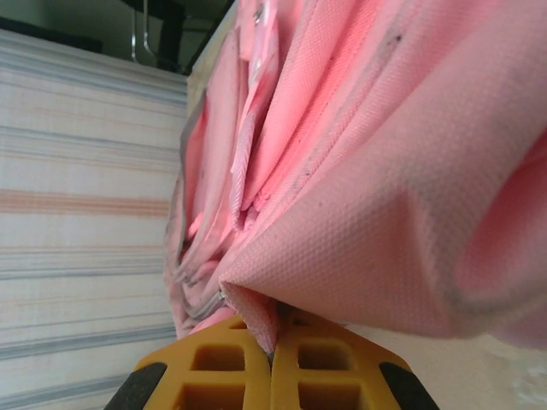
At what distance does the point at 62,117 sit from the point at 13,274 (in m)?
0.270

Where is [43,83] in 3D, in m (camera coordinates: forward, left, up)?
(0.566, 0.397, 0.207)

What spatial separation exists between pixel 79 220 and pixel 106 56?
0.968 ft

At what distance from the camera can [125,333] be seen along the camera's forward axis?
572 millimetres

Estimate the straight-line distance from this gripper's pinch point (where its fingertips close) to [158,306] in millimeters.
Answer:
576

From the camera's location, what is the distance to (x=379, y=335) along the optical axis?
218 mm

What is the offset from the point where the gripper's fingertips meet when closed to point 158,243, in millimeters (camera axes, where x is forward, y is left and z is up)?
(531, 219, -39)

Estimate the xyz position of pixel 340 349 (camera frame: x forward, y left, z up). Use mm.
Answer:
(71, -14, -31)

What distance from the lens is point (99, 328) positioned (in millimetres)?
554

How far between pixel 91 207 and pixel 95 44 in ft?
8.273

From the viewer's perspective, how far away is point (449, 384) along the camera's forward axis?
6.93 inches

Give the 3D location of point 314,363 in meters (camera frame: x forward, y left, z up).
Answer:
(0.074, -0.009, -0.036)

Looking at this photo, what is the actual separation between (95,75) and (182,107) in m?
0.164

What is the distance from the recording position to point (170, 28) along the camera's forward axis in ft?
8.361

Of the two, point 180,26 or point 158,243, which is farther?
point 180,26

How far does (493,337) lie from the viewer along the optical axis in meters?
0.158

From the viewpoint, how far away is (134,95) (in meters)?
0.642

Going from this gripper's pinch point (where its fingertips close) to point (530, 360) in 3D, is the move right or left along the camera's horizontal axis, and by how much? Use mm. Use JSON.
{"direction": "right", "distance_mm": 111}

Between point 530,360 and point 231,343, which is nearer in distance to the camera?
point 231,343

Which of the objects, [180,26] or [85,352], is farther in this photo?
[180,26]

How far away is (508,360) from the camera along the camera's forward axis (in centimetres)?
15.2

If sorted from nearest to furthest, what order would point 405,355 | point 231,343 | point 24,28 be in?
point 231,343, point 405,355, point 24,28

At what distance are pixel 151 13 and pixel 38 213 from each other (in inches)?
97.81

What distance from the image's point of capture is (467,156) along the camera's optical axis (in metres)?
0.070

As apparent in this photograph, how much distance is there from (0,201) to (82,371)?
0.298 m

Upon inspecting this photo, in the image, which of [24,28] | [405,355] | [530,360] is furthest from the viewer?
[24,28]

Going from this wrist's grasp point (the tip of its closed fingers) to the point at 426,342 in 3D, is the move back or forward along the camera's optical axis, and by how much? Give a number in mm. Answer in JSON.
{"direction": "forward", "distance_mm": 95}
